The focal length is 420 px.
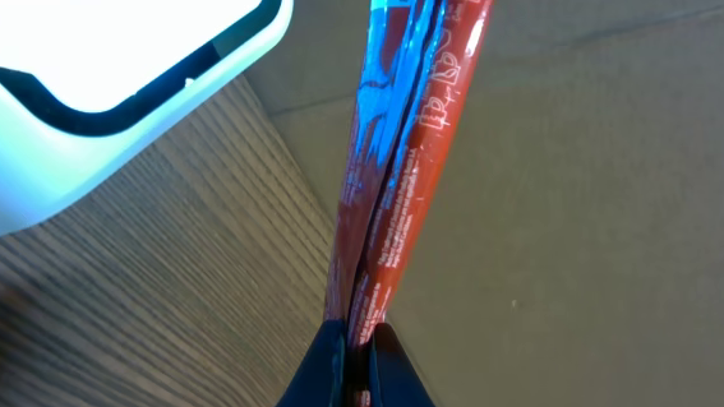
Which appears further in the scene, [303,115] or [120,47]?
[303,115]

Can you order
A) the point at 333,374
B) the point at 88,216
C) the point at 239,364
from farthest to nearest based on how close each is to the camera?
1. the point at 239,364
2. the point at 88,216
3. the point at 333,374

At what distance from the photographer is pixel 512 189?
0.242m

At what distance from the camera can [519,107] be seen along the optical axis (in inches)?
8.15

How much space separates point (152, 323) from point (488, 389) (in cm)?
33.2

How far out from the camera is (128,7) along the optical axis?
10.6 centimetres

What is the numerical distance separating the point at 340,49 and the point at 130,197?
0.123 m

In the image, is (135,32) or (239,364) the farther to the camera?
(239,364)

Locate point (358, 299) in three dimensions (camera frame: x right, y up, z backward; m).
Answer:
(-0.001, -0.018, -0.080)

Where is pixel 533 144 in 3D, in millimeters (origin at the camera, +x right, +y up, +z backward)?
(91, 31, -218)

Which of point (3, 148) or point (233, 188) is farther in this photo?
point (233, 188)

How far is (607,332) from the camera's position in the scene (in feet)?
0.978

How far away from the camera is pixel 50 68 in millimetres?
95

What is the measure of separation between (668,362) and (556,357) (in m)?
0.075

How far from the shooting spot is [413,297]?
34.2 centimetres

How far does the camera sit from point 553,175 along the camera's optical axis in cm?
22.7

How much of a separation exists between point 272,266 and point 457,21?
0.207 metres

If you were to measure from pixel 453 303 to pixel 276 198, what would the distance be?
16.7 centimetres

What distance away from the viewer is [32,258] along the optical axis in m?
0.146

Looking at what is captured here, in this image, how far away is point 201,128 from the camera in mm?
209

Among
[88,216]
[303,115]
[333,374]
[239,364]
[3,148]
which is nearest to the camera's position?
[333,374]

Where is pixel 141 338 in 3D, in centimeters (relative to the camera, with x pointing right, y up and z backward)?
(-9.5, -5.8, -17.8)

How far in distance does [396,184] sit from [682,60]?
17.0cm
